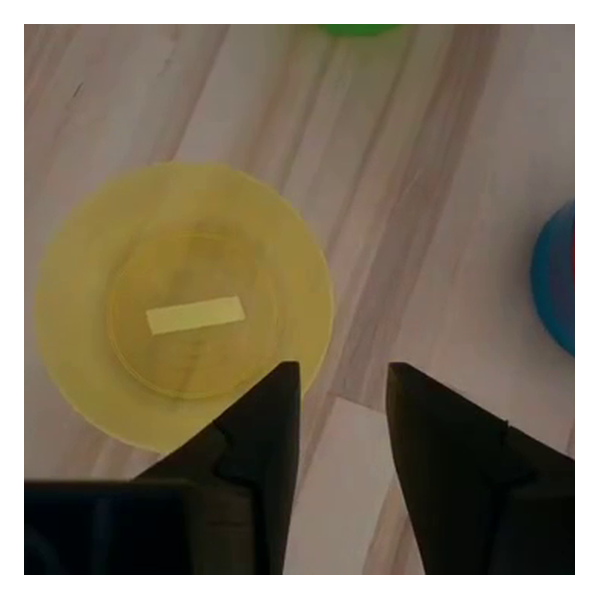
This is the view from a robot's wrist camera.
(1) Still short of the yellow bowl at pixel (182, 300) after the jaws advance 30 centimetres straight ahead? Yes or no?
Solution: No
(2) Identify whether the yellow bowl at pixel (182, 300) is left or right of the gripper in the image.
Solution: Left
